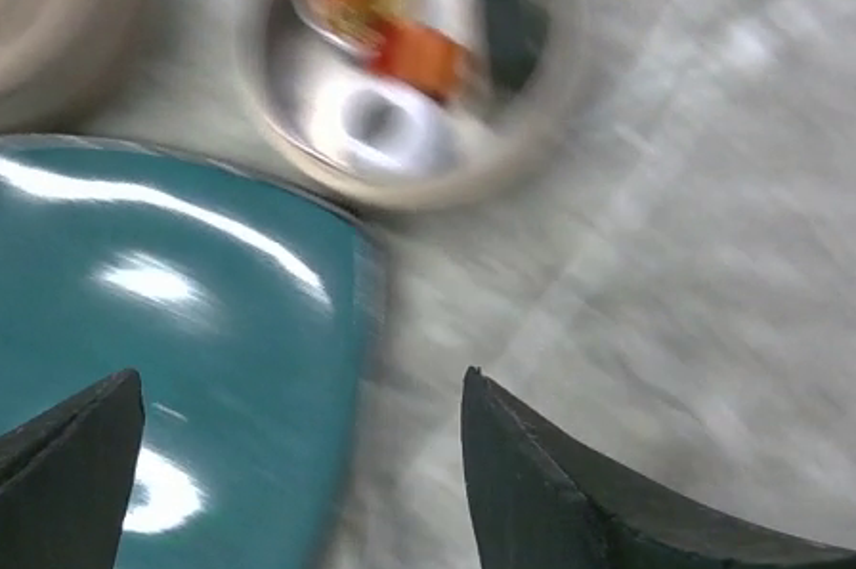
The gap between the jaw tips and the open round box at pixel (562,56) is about 6.0 inches.
